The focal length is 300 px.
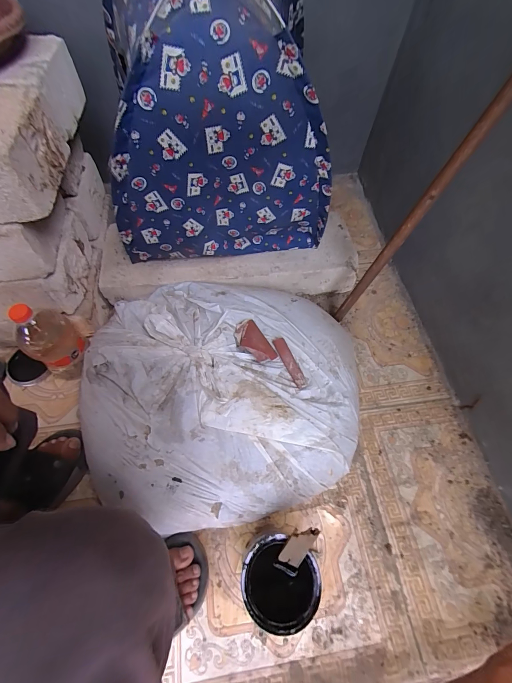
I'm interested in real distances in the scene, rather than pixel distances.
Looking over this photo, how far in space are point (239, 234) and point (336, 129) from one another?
626mm

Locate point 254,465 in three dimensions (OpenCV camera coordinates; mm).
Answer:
(-2, 199, 482)

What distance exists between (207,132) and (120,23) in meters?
0.270

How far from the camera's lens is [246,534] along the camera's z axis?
51.5 cm

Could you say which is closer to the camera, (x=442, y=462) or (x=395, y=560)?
(x=395, y=560)

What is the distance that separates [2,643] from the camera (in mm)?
120

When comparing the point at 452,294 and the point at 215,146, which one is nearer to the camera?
the point at 215,146

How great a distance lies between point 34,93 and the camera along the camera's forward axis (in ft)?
1.517

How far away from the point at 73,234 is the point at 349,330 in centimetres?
65.1

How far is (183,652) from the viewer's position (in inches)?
17.45

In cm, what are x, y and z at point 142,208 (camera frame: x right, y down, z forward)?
(-19.7, -23.1, 51.7)

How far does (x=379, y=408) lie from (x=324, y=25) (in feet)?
2.747

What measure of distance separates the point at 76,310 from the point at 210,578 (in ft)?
1.809

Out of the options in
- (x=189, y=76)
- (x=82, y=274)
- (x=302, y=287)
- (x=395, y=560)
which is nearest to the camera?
(x=189, y=76)

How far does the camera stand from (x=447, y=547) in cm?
51.6

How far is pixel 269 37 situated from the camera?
1.189 feet

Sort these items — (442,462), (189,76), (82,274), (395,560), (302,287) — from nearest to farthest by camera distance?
(189,76) → (395,560) → (442,462) → (82,274) → (302,287)

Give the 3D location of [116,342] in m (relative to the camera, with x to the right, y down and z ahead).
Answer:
(-0.279, 0.001, 0.598)

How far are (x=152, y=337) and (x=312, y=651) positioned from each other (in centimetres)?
56.5

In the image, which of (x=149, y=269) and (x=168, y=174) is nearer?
(x=168, y=174)

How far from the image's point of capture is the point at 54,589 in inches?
5.36

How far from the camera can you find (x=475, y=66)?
593mm

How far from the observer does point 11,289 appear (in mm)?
535
